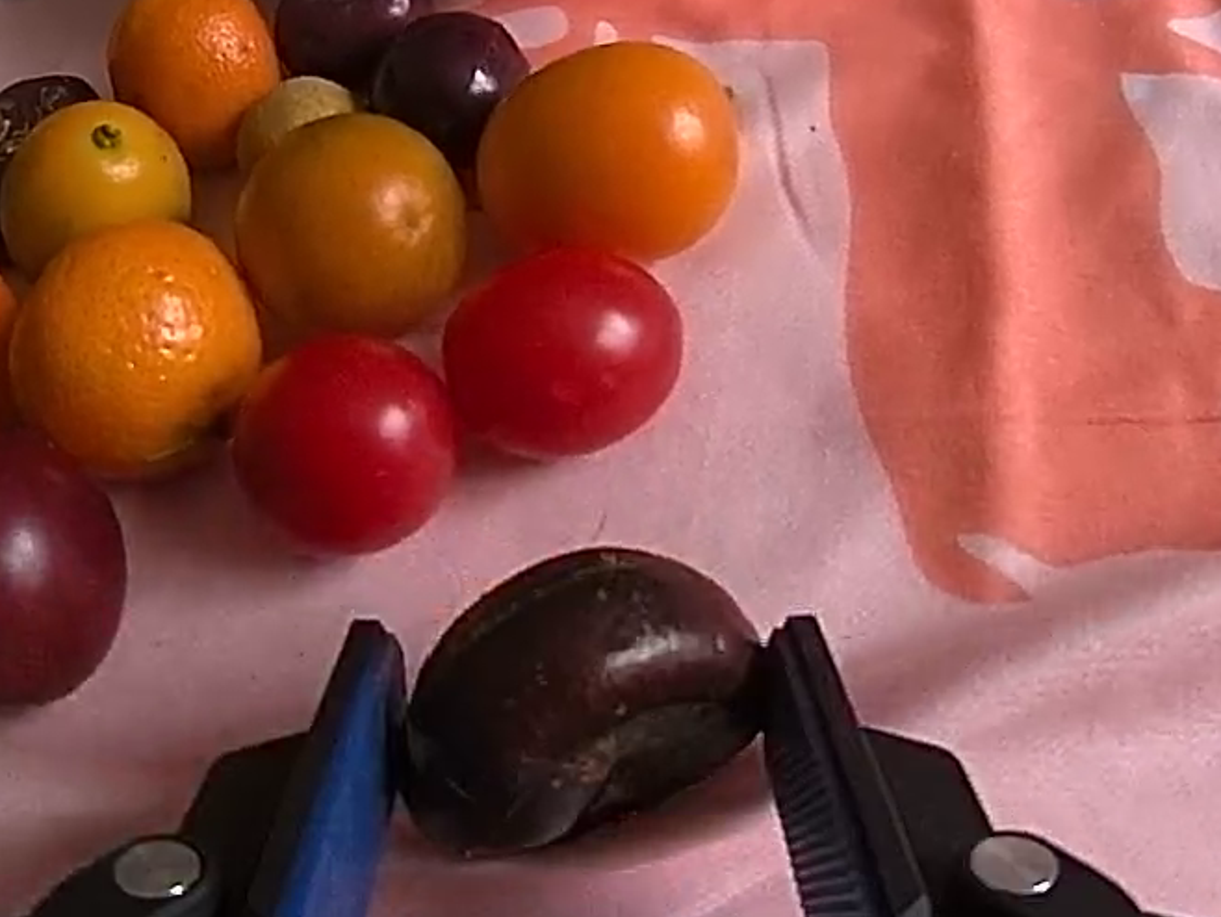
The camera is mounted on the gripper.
The dark purple fruit at x=602, y=680 is roughly 1.4 inches across.
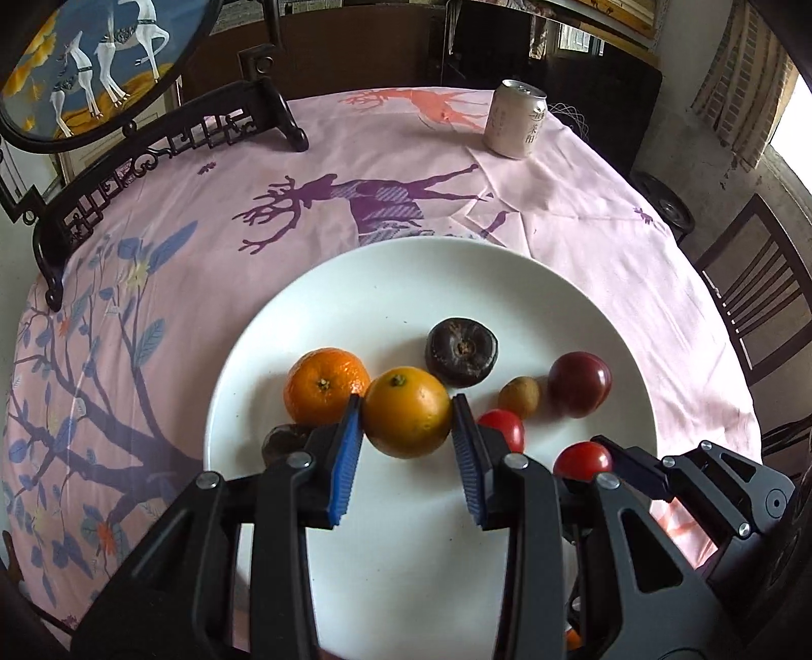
The wrinkled passion fruit at x=461, y=349 is roughly 1.5 inches across.
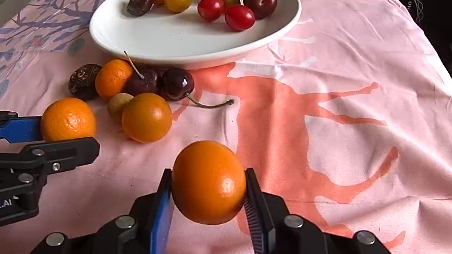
The orange fruit at x=208, y=174 is roughly 1.3 inches across.
